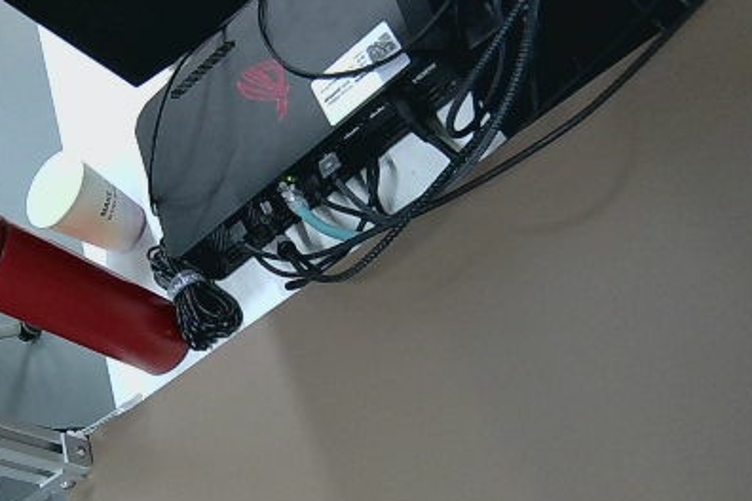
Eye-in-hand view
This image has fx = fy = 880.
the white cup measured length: 10.7 cm.
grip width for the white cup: 6.1 cm.
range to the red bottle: 65.0 cm.
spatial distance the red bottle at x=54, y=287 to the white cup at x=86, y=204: 15.4 cm.
